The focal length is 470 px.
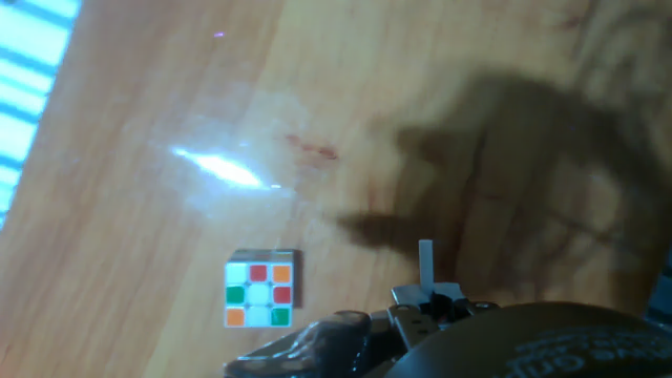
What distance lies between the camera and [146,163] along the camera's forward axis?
432 mm

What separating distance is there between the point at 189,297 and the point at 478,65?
0.35 m

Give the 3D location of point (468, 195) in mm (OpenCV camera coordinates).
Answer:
(122, 4, 462)

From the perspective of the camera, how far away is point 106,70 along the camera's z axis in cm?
42.3

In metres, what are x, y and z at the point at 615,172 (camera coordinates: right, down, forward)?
(0.271, -0.019, 0.474)

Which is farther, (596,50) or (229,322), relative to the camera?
(596,50)

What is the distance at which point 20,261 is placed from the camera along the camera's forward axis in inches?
16.88

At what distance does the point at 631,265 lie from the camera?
48.1cm

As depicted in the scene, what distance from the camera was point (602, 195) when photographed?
1.555 feet

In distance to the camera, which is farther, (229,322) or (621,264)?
(621,264)

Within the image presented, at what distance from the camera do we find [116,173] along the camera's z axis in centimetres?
43.1

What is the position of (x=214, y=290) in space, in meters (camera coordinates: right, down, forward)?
(-0.120, 0.092, 0.446)

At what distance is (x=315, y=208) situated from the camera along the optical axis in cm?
44.9

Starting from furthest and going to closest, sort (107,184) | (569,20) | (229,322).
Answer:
1. (569,20)
2. (107,184)
3. (229,322)

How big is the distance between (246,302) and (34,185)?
22.0 centimetres

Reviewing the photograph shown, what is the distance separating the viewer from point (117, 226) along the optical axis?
434mm

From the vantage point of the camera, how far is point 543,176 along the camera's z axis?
0.47 metres

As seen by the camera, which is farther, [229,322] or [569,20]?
[569,20]

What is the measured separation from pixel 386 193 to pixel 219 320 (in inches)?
7.80

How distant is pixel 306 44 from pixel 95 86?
19.1 cm

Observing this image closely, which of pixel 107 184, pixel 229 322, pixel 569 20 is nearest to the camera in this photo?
pixel 229 322

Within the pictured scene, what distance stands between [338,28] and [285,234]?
0.648ft

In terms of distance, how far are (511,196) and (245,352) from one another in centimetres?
29.8
